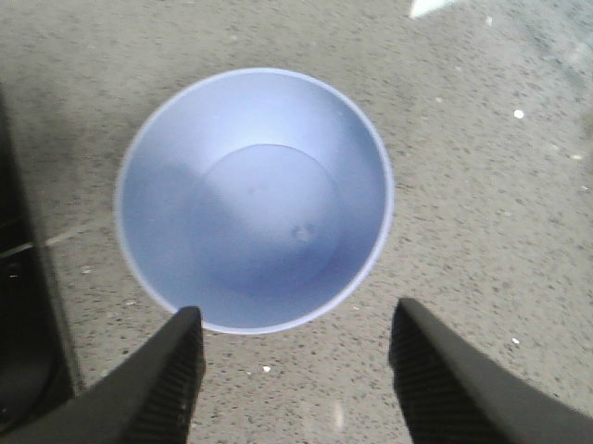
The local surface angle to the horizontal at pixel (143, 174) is 73 deg.
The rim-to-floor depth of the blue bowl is 70 millimetres.
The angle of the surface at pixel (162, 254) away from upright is 23 deg.
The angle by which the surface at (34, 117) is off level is 0 deg.
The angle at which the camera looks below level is 75 deg.
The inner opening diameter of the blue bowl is 145 millimetres.
